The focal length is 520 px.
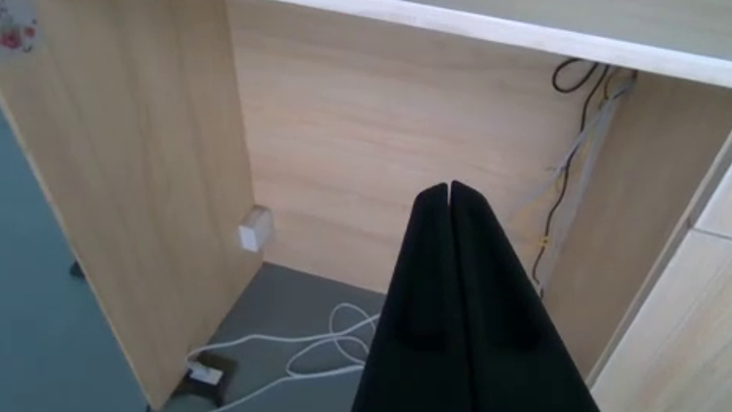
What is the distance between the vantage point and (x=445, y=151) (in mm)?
997

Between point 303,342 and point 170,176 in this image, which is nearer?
point 170,176

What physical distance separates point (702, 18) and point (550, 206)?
64.0cm

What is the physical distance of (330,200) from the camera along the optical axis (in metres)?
1.17

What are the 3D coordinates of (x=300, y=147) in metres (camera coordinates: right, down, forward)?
(-0.129, -0.121, 1.087)

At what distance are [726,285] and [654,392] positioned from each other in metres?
0.18

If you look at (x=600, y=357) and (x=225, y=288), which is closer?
(x=600, y=357)

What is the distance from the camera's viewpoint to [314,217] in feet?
3.99

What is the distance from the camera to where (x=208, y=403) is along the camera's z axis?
1121mm

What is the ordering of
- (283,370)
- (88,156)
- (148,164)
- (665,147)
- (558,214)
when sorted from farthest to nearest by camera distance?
(283,370)
(558,214)
(148,164)
(88,156)
(665,147)

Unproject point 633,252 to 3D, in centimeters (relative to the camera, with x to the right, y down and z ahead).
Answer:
(30.5, 5.3, 54.4)

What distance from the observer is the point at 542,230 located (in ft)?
3.43

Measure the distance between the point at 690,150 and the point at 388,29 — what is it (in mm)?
557

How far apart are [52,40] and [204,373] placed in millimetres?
761

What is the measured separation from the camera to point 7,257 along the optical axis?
4.605 ft

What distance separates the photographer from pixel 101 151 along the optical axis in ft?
2.40

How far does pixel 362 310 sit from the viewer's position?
4.143 ft

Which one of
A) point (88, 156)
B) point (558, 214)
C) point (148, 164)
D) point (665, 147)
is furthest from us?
point (558, 214)

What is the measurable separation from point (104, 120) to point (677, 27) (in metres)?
0.69

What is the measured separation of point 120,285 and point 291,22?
525mm

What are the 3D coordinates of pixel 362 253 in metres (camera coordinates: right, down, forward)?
(-0.001, 0.122, 1.255)

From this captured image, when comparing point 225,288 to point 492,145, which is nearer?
point 492,145

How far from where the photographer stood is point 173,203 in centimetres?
92.5
